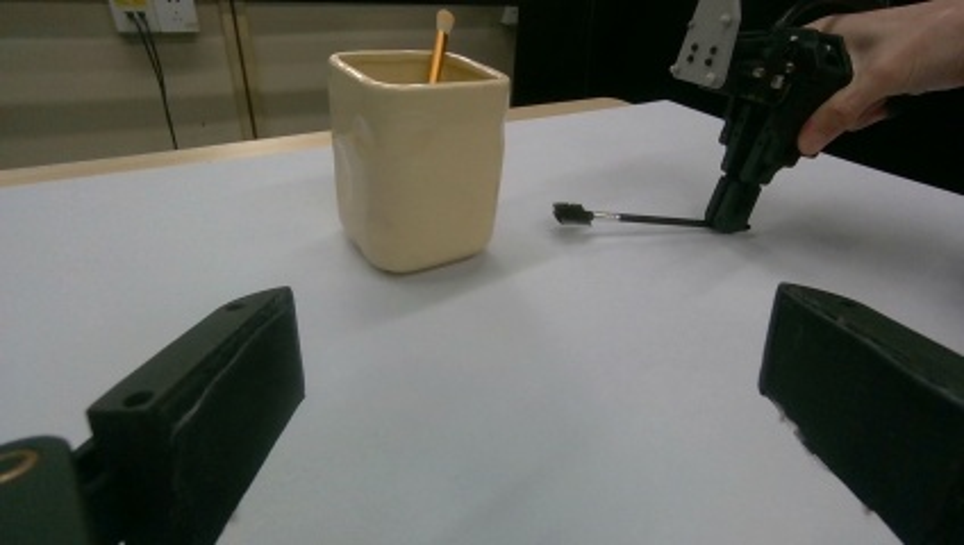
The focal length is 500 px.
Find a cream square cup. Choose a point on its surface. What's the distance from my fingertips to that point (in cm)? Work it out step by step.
Where the fingertips would meet: at (524, 305), depth ≈ 11.4 cm
Cream square cup: at (417, 130), depth ≈ 24.0 cm
Forward = object depth - fingertip depth = 24.0 - 11.4 = 12.6 cm
Right of the fingertips ≈ -4.2 cm
Down from the fingertips ≈ -7.7 cm
Total distance = sqrt(forward^2 + right^2 + down^2) = sqrt(12.6^2 + (-4.2)^2 + (-7.7)^2) = 15.4 cm
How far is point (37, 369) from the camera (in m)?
0.213
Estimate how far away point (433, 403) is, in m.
0.216
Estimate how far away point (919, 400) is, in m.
0.062
